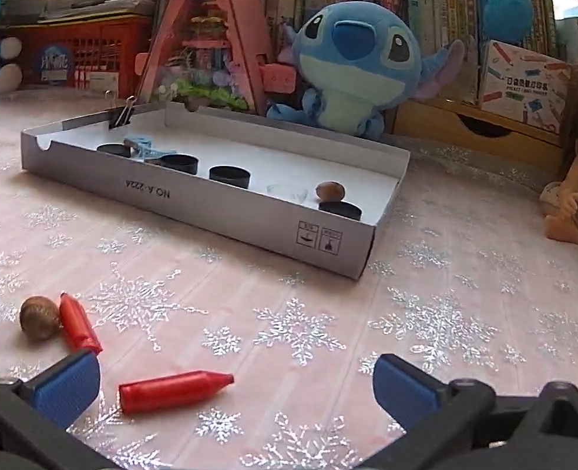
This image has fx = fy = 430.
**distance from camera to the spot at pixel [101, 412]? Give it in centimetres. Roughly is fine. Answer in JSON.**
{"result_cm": 14}

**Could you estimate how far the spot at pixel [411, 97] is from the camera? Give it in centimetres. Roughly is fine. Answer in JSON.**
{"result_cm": 48}

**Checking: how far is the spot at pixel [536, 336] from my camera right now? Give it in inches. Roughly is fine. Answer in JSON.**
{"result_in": 9}

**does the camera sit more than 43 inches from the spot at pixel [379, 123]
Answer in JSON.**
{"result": false}

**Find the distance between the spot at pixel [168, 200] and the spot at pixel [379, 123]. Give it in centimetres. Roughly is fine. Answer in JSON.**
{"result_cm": 28}

